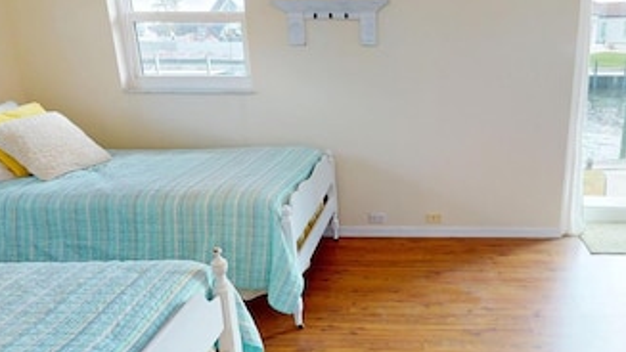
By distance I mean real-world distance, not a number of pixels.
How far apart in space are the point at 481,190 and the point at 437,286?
0.83m

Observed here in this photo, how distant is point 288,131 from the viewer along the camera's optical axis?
3.23 metres

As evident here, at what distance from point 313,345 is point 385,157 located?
1369mm

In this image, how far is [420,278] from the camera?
2667 millimetres

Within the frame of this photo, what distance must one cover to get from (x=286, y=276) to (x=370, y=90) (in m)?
1.37

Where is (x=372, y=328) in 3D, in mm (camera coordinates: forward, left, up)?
(2288, -325, -751)

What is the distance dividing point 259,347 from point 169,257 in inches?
29.8

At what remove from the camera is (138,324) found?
4.60ft

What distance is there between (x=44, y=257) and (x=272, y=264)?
1.07m

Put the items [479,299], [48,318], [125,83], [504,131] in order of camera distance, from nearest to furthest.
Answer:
[48,318]
[479,299]
[504,131]
[125,83]

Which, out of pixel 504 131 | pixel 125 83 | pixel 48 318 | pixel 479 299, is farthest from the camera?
pixel 125 83

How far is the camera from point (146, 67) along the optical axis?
3.47 m

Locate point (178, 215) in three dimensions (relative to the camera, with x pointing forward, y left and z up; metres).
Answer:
(2.35, 0.57, -0.18)

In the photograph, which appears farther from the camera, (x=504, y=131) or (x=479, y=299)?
(x=504, y=131)

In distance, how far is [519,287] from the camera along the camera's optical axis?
7.99ft

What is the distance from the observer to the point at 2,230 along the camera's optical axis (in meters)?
2.54

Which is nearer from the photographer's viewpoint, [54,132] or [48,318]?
[48,318]

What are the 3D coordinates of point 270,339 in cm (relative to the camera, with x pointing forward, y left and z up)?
(232, 15, -77)

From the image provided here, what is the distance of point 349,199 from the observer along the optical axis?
3291mm

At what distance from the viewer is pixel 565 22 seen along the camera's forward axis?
2533 millimetres

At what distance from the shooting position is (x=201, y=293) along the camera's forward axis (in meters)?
1.63

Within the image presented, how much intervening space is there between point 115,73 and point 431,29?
210cm

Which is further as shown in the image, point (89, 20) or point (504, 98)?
point (89, 20)
